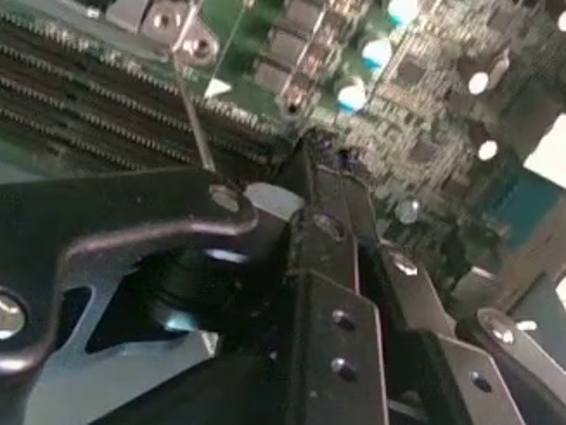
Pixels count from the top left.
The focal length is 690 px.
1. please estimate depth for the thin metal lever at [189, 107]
20.3 cm
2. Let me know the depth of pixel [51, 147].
21.8 cm
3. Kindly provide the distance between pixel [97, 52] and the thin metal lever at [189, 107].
3.1 cm
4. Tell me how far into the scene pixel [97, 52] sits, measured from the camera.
20.1 cm
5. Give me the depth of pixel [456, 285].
21.2 cm
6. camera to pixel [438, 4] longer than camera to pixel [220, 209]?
Yes
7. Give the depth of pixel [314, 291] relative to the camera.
9.4 cm
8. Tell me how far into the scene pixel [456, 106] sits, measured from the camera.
20.6 cm
